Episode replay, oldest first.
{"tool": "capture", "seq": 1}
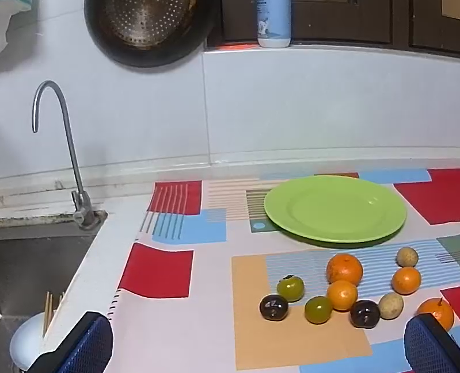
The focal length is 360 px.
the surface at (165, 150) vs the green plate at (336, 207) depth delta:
103mm
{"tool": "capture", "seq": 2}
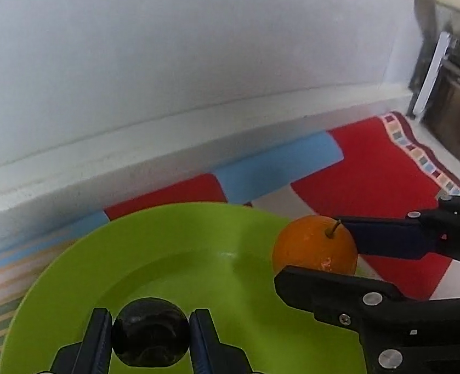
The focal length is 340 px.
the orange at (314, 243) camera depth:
137mm
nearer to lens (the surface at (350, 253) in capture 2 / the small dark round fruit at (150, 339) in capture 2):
the small dark round fruit at (150, 339) in capture 2
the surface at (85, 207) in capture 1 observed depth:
570mm
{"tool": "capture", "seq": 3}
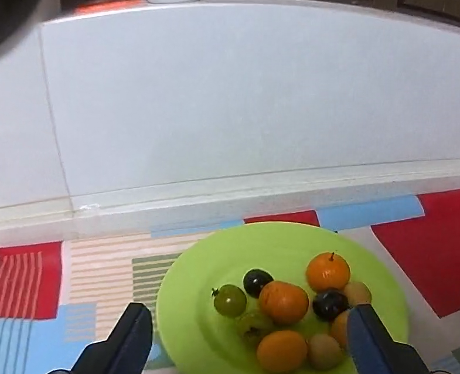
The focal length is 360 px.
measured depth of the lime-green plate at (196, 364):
243mm
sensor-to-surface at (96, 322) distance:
294mm
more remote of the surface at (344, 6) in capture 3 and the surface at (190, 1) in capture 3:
the surface at (344, 6) in capture 3
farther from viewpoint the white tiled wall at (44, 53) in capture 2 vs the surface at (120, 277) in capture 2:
the surface at (120, 277) in capture 2
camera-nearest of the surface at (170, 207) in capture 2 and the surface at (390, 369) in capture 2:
the surface at (390, 369) in capture 2
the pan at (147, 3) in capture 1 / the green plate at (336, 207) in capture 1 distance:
445mm
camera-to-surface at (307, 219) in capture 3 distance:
407mm
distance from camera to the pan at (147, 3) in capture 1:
497mm
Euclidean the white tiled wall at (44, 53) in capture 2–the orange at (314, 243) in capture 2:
156mm
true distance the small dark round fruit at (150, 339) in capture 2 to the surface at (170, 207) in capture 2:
117mm
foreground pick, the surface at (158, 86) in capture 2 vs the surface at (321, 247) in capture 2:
the surface at (321, 247) in capture 2
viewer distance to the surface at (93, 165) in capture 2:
195mm
